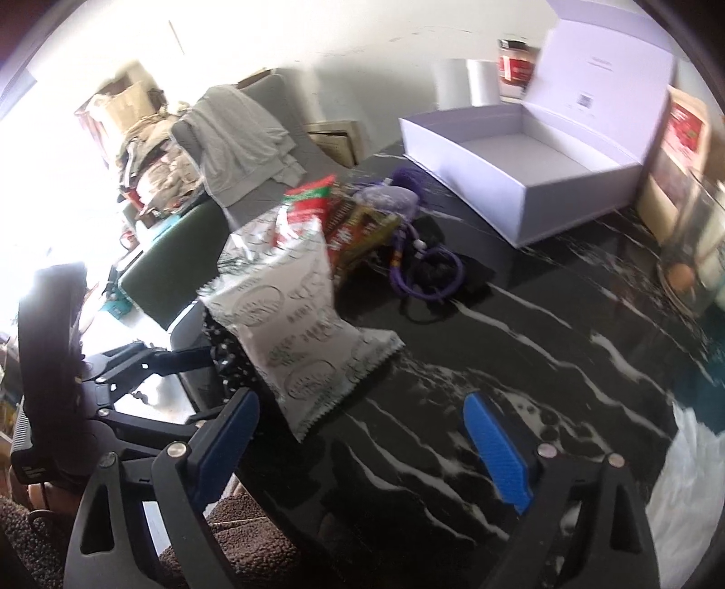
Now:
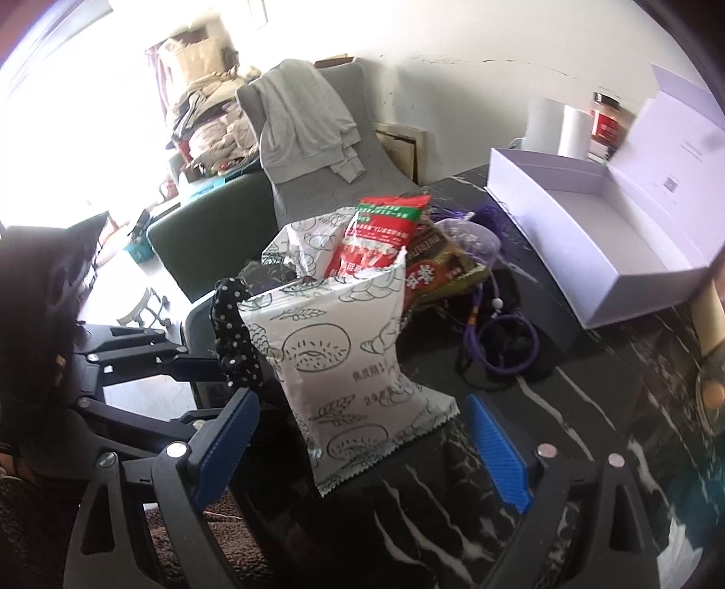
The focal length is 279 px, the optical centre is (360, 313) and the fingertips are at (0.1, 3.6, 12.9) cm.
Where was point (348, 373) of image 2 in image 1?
[284, 319]
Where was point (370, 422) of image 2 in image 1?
[314, 358]
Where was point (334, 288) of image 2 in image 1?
[267, 262]
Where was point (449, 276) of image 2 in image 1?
[365, 232]
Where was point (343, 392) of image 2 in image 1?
[283, 334]
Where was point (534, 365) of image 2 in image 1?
[464, 287]
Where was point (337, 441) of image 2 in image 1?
[292, 381]
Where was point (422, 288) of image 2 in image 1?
[345, 247]
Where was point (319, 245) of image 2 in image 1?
[259, 240]
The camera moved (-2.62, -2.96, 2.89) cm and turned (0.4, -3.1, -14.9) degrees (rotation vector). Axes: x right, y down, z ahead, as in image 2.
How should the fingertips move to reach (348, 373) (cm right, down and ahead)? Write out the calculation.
In image 1: (284, 319)
Lens distortion: small
Corrected for the turn = (284, 319) rotated by (-0.4, 3.1, 14.9) degrees = (301, 303)
Parallax in y = 303 − 373 = -70 px
Pixels from centre = 303 − 313 = -10 px
Depth = (focal length × move down − pixels from centre × move ahead) / parallax = (279 × (-2.96) − (-10) × 2.89) / (-70) = (-825.84 − (-28.9)) / (-70) = -796.94 / (-70) = 11.4 cm
Right of the camera = (x − centre x) × depth / focal length = (348 − 360) × 11.4 / 279 = -0.5 cm
Down from the camera = (y − centre y) × depth / focal length = (373 − 313) × 11.4 / 279 = 2.5 cm
Offset = (right, down, depth) − fingertips = (-0.5, 2.5, 11.4) − (0.1, 3.6, 12.9) = (-0.6, -1.1, -1.5) cm
Between the fingers? maybe
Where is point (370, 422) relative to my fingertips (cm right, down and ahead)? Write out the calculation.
In image 1: (314, 358)
Lens distortion: small
Corrected for the turn = (314, 358) rotated by (-0.4, 3.1, 14.9) degrees = (319, 348)
Parallax in y = 348 − 422 = -74 px
Pixels from centre = 348 − 313 = 35 px
Depth = (focal length × move down − pixels from centre × move ahead) / parallax = (279 × (-2.96) − 35 × 2.89) / (-74) = (-825.84 − 101.15) / (-74) = -926.99 / (-74) = 12.5 cm
Right of the camera ≈ 0.5 cm
Down from the camera ≈ 5.1 cm
Offset = (right, down, depth) − fingertips = (0.5, 5.1, 12.5) − (0.1, 3.6, 12.9) = (0.4, 1.5, -0.4) cm
Between the fingers? maybe
